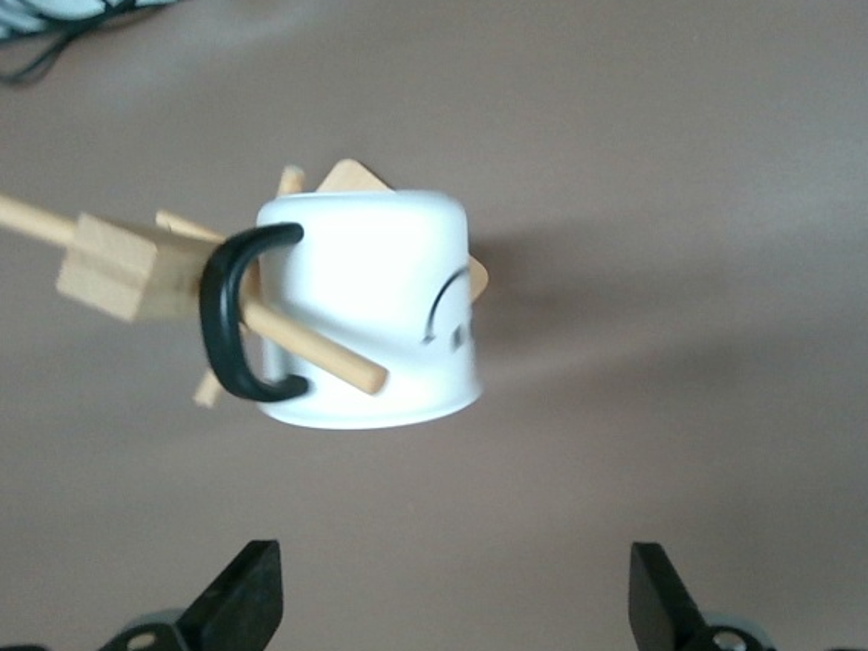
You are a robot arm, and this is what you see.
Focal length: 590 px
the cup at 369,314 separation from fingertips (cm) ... 9.9
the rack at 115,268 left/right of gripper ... left
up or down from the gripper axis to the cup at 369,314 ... up
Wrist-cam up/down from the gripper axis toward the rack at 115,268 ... up
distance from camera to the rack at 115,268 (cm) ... 18.0
